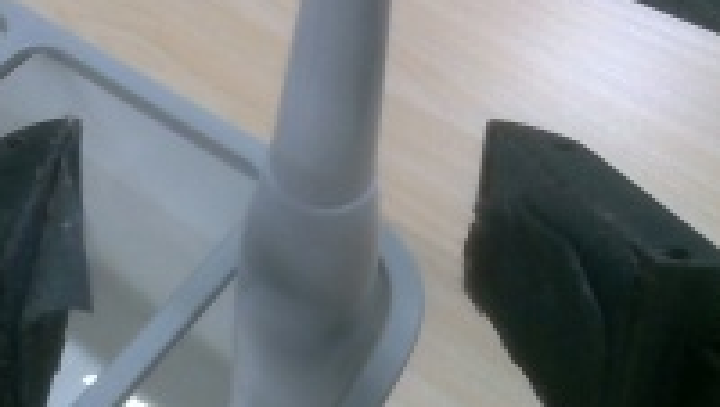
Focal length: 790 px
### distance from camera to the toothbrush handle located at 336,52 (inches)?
3.7 inches.

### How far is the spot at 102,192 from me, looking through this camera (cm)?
22.4 centimetres.

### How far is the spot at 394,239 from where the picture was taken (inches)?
6.1 inches.

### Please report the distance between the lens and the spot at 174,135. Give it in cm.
17.5 centimetres.

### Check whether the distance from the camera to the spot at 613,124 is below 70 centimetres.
Yep.

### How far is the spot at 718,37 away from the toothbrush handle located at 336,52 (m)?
0.334 metres.

